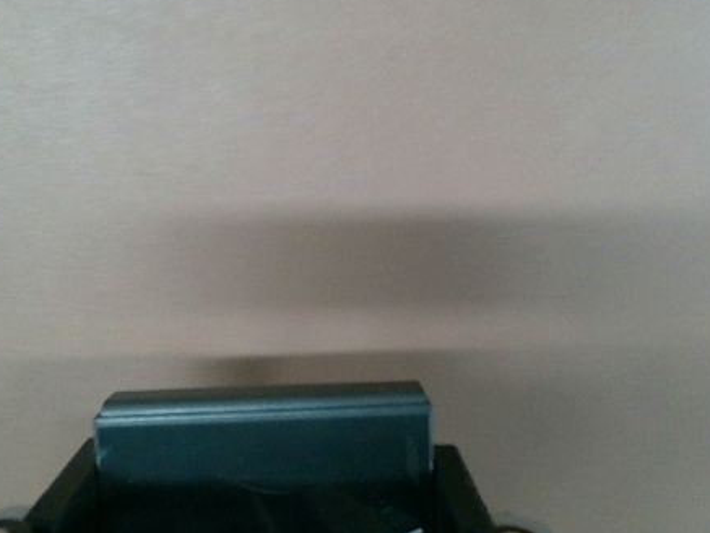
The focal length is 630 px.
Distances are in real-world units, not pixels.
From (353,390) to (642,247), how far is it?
0.385ft

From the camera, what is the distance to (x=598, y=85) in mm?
196

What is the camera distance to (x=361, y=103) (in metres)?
0.190

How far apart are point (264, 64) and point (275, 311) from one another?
0.248ft

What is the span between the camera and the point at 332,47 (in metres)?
0.186

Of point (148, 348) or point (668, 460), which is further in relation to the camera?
point (668, 460)

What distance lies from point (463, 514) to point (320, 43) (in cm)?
13.4

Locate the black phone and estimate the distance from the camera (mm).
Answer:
[264, 472], 136 mm

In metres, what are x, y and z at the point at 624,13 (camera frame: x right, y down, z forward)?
(0.083, -0.078, 0.194)

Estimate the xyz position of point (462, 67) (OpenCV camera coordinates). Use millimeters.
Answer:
(32, -61, 191)

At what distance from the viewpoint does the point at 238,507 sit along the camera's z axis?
136 mm

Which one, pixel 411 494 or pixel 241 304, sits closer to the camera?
pixel 411 494

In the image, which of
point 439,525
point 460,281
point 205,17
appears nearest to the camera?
point 439,525

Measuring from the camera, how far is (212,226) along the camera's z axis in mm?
191

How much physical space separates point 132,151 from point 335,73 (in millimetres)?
66

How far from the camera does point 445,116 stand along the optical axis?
0.193 meters

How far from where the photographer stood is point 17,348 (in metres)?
0.191

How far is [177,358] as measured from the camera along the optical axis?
0.197 meters
